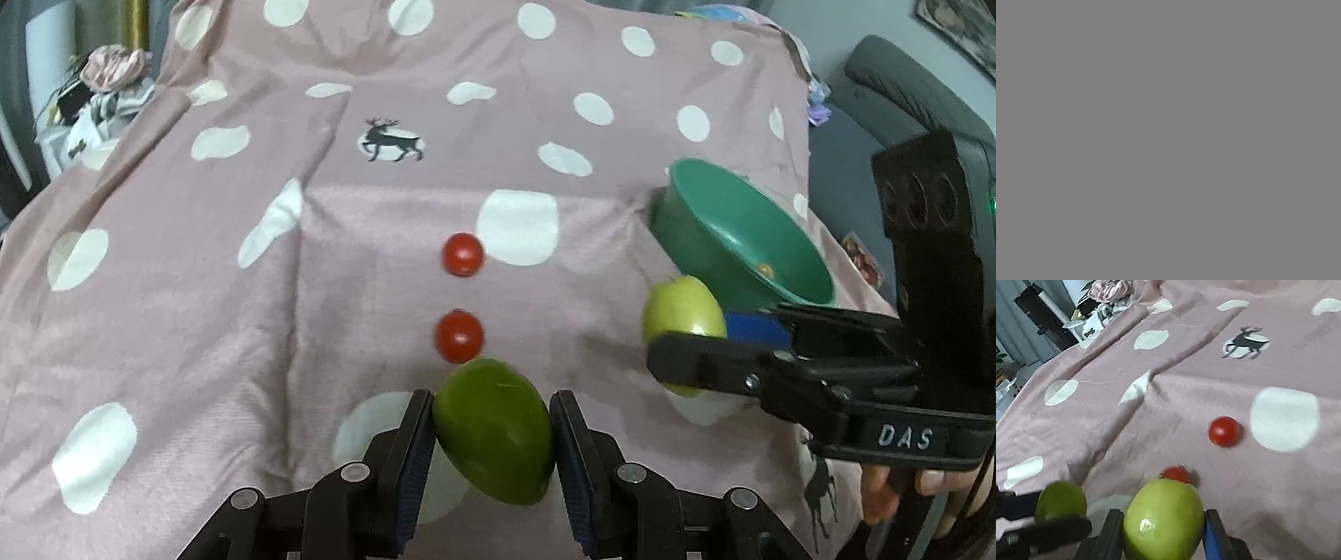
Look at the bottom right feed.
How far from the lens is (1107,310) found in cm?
71.4

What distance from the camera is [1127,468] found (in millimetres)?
265

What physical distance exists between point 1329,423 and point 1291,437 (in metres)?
0.038

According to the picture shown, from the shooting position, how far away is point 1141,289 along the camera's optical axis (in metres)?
0.615

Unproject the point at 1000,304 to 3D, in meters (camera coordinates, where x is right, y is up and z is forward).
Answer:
(-1.307, 0.964, 1.615)

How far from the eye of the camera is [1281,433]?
231 millimetres

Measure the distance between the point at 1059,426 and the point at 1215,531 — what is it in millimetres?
334

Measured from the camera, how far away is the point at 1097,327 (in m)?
0.707

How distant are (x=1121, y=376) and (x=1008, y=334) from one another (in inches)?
81.38

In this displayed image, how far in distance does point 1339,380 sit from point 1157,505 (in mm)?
273

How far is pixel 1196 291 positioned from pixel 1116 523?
591mm

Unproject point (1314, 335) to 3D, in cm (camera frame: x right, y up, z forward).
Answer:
(21.6, 13.2, 33.3)

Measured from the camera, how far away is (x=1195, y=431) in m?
0.276

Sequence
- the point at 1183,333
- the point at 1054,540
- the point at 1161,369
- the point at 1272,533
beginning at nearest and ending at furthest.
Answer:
1. the point at 1054,540
2. the point at 1272,533
3. the point at 1161,369
4. the point at 1183,333

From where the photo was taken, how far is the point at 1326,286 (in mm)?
387

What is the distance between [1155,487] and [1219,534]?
0.032 metres

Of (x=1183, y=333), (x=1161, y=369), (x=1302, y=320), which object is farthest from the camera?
(x=1183, y=333)

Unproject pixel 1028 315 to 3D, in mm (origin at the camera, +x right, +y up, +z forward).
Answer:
(-753, 595, 1197)

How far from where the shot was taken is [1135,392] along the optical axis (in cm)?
31.2

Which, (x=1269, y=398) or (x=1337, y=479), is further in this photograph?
(x=1269, y=398)

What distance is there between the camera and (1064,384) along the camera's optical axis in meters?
0.464

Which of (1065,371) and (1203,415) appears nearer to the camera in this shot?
(1203,415)
